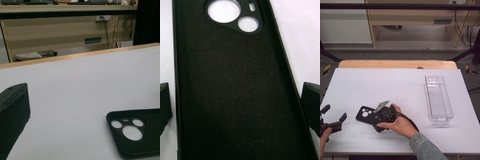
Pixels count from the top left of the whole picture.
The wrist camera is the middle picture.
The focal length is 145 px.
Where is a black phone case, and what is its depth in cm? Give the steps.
Pixel: (234, 93)
Endpoints: (176, 82), (292, 78)
Size in the image = √((292 - 176)² + (82 - 78)²) = 116 px
Physical size ≈ 7.4 cm
Depth = focal length × physical size / size in the image = 145 × 7.4 / 116 = 9.2 cm
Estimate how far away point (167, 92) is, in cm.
8.3
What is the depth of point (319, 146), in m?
0.081
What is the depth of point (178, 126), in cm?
8.3
